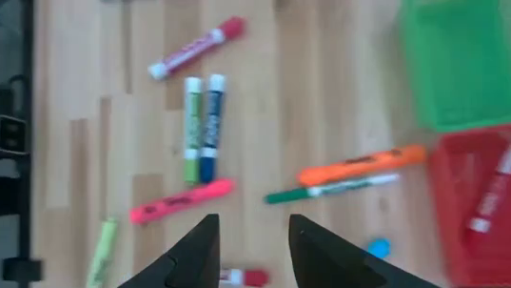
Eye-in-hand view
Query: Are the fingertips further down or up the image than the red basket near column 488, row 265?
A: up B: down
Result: A
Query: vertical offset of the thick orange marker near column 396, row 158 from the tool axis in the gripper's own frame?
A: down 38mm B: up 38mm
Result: A
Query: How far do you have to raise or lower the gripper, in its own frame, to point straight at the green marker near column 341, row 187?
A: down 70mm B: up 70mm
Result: A
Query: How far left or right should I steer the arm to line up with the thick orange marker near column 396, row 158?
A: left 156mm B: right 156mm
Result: B
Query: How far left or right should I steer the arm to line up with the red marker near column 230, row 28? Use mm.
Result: left 5mm
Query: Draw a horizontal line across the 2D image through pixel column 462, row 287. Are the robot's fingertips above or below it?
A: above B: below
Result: A
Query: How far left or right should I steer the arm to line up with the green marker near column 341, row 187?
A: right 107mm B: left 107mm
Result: A
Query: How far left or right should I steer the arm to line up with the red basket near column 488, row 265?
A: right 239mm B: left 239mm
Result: A
